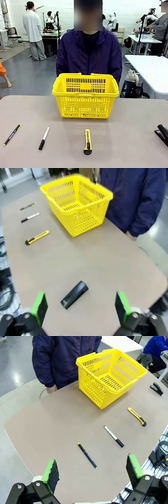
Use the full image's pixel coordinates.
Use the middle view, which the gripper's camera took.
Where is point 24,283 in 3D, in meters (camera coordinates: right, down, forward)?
(-0.262, 0.138, 0.508)

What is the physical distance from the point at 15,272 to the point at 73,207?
1.718 feet

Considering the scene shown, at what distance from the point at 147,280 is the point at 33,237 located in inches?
23.55

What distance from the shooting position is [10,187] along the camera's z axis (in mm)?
3231

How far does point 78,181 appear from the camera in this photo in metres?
0.705

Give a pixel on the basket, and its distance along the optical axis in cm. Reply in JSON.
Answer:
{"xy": [83, 224], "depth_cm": 58.9}

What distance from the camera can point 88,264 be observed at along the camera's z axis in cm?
55.0

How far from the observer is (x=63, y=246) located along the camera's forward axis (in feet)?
2.018

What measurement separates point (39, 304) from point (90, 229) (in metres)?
0.592

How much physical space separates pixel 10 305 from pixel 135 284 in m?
0.648

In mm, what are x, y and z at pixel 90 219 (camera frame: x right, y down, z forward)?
(33, -154, 593)

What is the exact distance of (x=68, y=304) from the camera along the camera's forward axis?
1.375ft

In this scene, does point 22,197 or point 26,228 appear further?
point 22,197

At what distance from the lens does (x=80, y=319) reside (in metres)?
0.416

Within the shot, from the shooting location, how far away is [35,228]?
708 millimetres

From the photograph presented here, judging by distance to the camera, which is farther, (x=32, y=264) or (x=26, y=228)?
(x=26, y=228)

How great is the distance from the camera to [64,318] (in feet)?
1.378

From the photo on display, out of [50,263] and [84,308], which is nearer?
[84,308]
